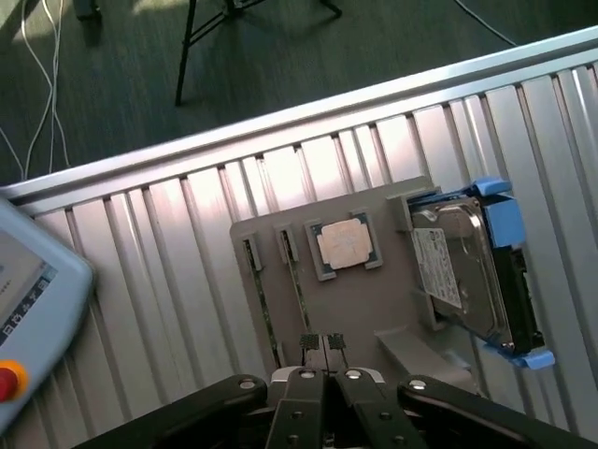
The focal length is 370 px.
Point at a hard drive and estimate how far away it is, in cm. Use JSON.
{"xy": [468, 236], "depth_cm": 23.5}
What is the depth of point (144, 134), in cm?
118.3
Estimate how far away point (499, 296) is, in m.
0.223
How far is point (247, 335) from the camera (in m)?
0.369
